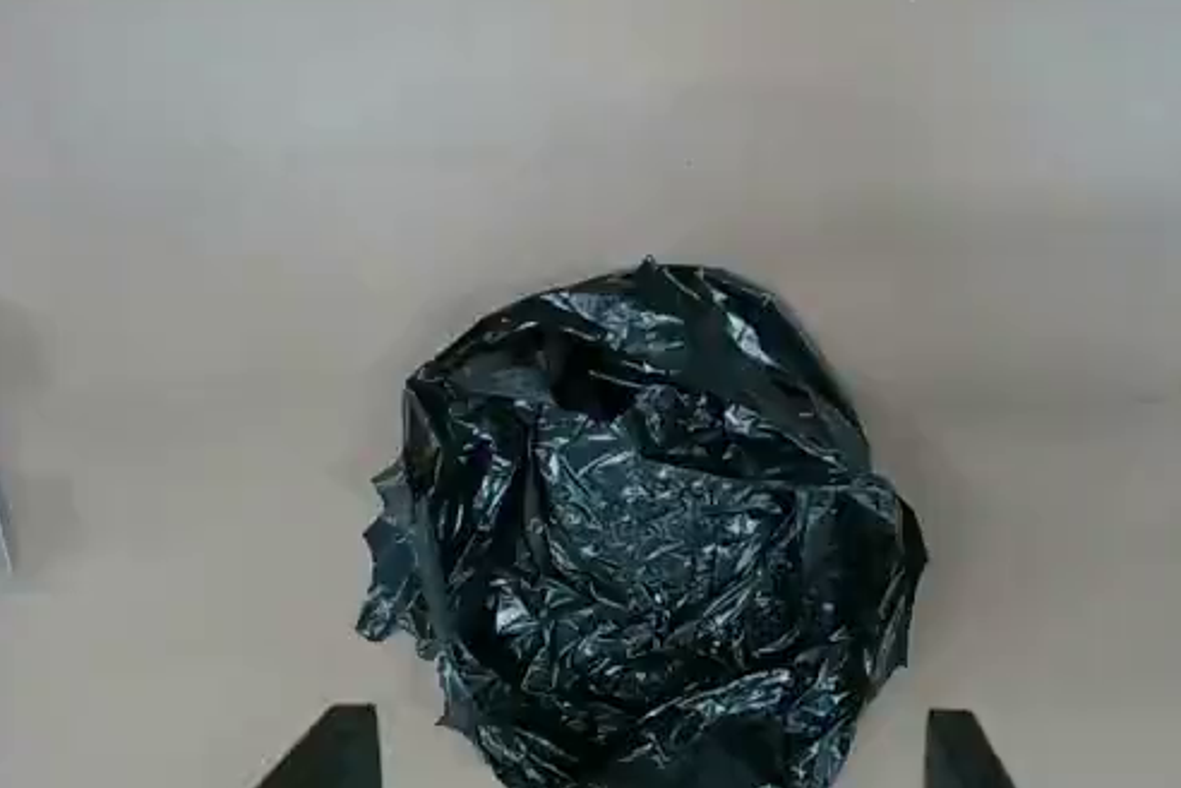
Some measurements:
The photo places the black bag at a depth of 0.613 m.
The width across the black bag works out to 0.356 m.
